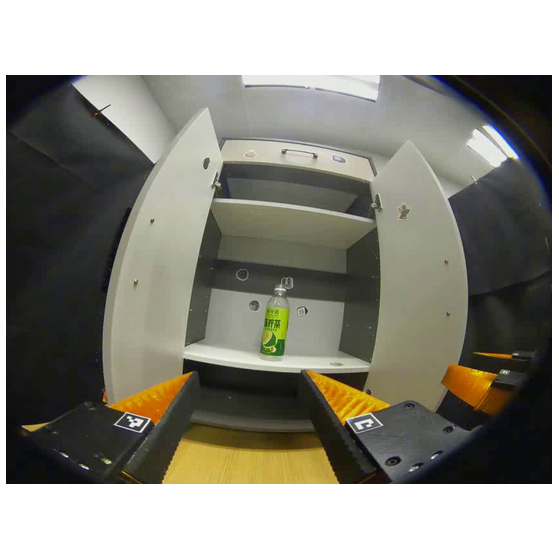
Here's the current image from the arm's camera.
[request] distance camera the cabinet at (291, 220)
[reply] Roughly 23.0 in from the viewpoint.
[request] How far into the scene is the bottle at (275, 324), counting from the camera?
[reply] Maybe 18.5 in.
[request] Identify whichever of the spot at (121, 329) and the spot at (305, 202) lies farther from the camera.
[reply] The spot at (305, 202) is further.
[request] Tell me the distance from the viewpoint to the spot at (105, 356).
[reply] That's 5.8 in.
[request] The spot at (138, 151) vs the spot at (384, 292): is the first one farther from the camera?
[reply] Yes
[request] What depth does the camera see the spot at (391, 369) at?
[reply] 14.1 in.
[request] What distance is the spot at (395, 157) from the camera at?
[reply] It's roughly 15.0 in from the lens.
